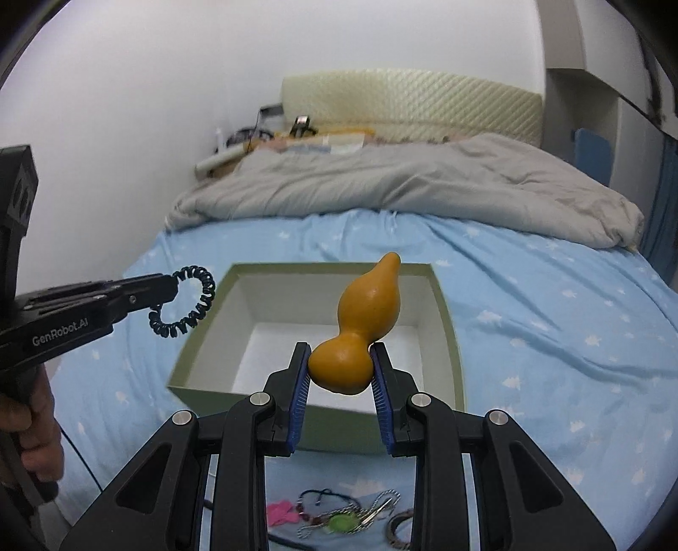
[request] What is the range offset of the spot at pixel (527, 126) behind the spot at pixel (431, 379) (mm)? A rough figure will do. Digits only.
[reply] 850
[request] What is the range offset of the spot at pixel (462, 346) behind the spot at pixel (322, 435) (mm)? A rough figure will do. Digits only.
[reply] 120
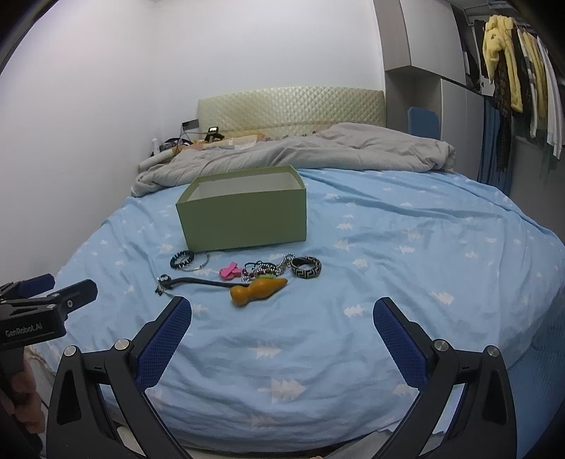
[request] What is the range offset of the spot at pixel (405, 178) behind the spot at pixel (308, 284) (mm)? A rough figure will do. Digits only.
[reply] 403
[request] What is the range offset of the spot at pixel (418, 212) behind the spot at pixel (267, 271) (mm)? A rough figure will do. Digits only.
[reply] 123
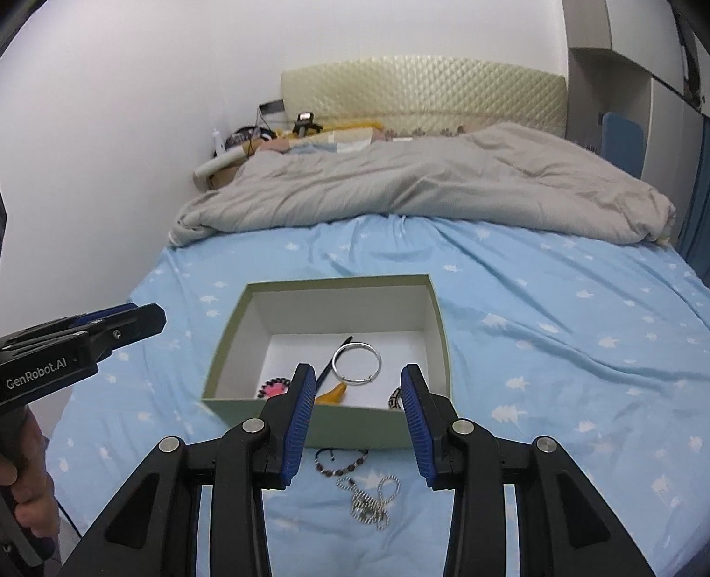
[request] What is the range offset of the spot at pixel (163, 140) behind the spot at pixel (538, 378) (mm)? A rough figure will do. Digits only.
[reply] 722
